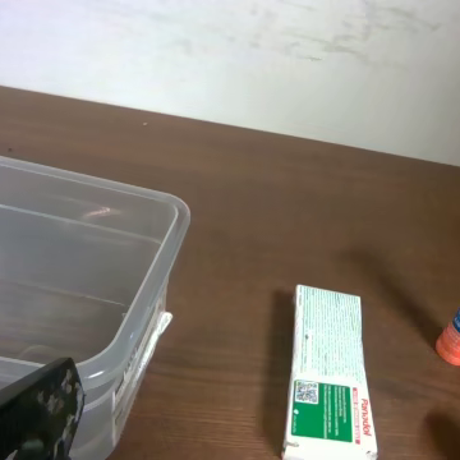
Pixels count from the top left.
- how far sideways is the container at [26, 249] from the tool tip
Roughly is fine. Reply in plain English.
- Compared with the fingertips, the container at [26, 249] sits off to the side by 17 centimeters left.
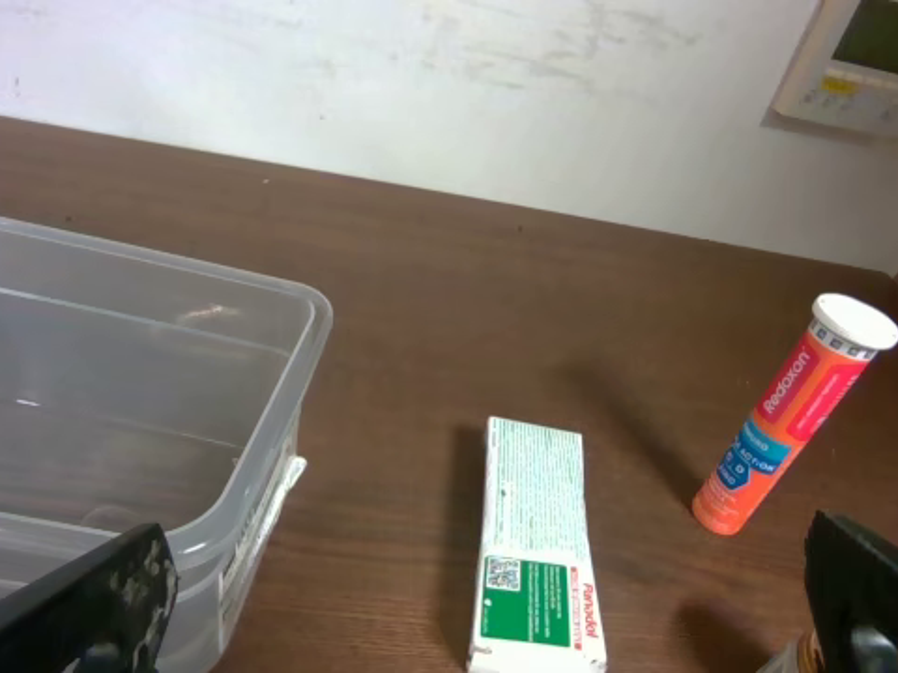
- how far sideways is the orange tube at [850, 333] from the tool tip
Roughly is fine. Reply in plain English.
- Compared with the fingertips, the orange tube sits off to the side by 15 centimeters right.
